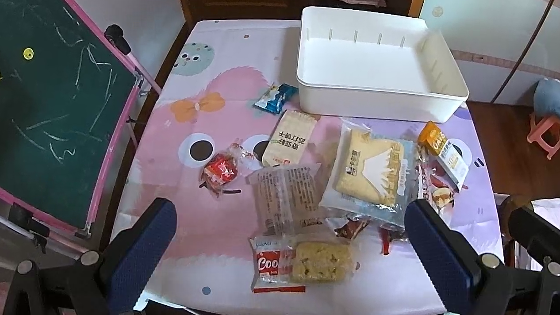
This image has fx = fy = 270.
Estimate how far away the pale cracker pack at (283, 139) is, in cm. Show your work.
True size ≈ 6.0 cm
Opposite edges: (271, 134), (305, 148)
Size in the image = sqrt((305 - 271)^2 + (148 - 134)^2) = 37 px
Depth = focal length * true size / size in the image = 270 * 6.0 / 37 = 43.8 cm
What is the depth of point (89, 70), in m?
0.56
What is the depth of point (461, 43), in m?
1.04
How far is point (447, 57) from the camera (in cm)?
47.5
